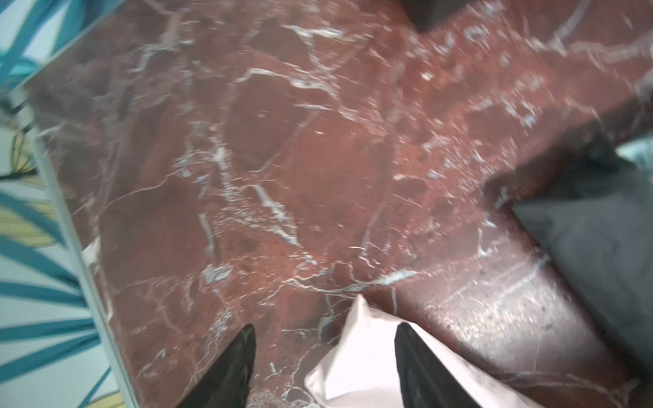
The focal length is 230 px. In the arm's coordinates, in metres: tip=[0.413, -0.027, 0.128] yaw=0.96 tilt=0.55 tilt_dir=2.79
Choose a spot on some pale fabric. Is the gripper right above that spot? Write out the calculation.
Pale fabric: pixel (354, 377)
Going straight down, the gripper lands at: (345, 272)
Gap right in the picture ≈ 0.008 m
Gap up in the picture ≈ -0.065 m
Picture right, in the arm's axes = (cos(yaw), sin(yaw)) = (cos(0.96), sin(0.96)) = (0.574, 0.819)
Picture up, in the arm's axes = (-sin(yaw), cos(yaw)) = (-0.819, 0.574)
Move = gap right * picture right + gap up * picture up = 0.008 * (0.574, 0.819) + (-0.065) * (-0.819, 0.574) = (0.058, -0.031) m
Target = tip + move = (0.413, -0.027) + (0.058, -0.031) = (0.471, -0.058) m
Distance to move = sqrt(0.058^2 + (-0.031)^2) = 0.066 m
Lined up (within 0.02 m)? 0.066 >= 0.02, so no
